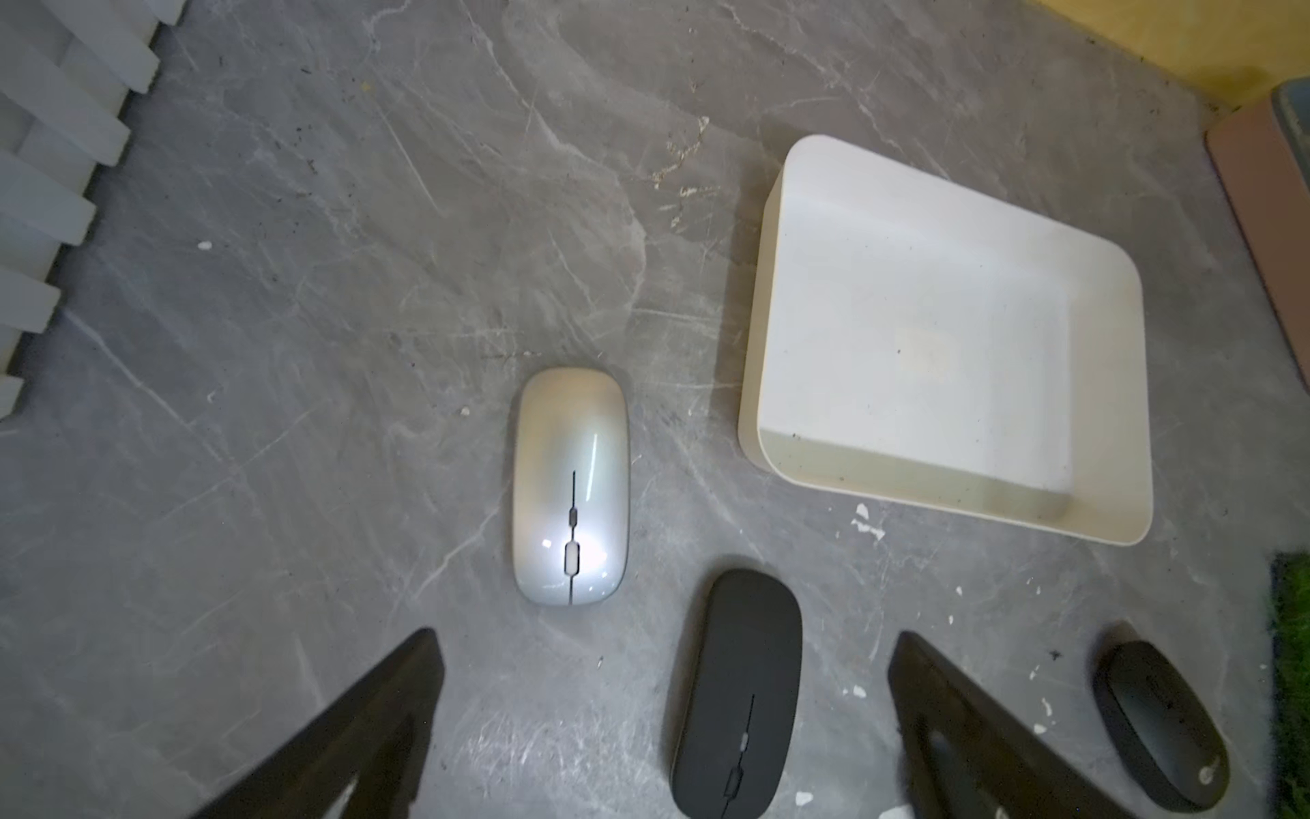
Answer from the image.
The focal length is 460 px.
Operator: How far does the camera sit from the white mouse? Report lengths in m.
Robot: approx. 0.221 metres
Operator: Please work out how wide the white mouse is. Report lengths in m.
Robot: approx. 0.056 metres
